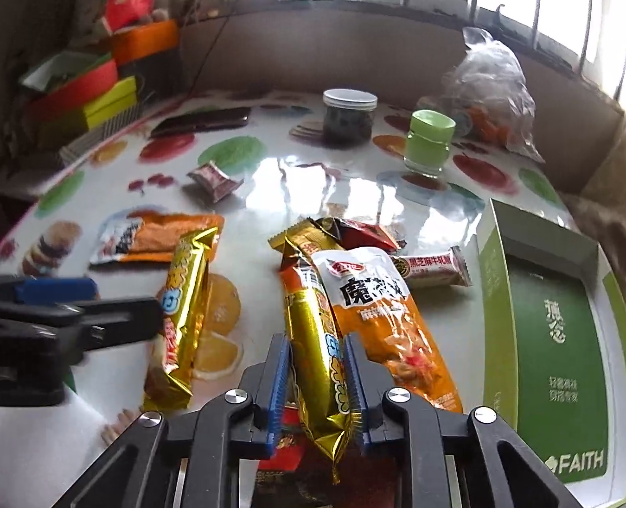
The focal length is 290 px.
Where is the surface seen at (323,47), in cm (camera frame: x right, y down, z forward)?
(2.2, -43.8, 49.0)

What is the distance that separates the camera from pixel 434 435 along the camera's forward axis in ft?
0.185

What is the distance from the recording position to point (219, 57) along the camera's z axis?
53.0cm

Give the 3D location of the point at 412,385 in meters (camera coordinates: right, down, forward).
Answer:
(0.044, 0.057, 0.111)

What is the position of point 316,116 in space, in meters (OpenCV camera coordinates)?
(0.006, -0.223, 0.422)

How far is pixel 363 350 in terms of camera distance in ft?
0.333

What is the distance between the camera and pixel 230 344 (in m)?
0.156

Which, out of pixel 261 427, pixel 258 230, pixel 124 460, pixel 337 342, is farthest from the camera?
pixel 258 230

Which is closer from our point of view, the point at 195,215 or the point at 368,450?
the point at 368,450

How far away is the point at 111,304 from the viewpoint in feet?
0.283

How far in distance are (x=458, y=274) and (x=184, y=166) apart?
30.4 cm

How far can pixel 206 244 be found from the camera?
0.623 feet

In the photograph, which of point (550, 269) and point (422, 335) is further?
point (550, 269)

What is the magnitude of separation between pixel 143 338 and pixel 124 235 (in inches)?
6.06

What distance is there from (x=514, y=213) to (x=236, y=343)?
0.801 feet

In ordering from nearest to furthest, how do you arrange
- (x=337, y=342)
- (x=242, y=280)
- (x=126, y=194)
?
(x=337, y=342) → (x=242, y=280) → (x=126, y=194)

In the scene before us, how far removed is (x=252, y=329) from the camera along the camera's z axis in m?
0.164

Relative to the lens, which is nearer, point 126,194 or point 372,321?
point 372,321

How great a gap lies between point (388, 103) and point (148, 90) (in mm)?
558

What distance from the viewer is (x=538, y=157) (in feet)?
1.081

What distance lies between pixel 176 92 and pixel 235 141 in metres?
0.443

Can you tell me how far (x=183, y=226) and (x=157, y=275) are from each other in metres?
0.050

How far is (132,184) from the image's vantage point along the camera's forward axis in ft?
0.922
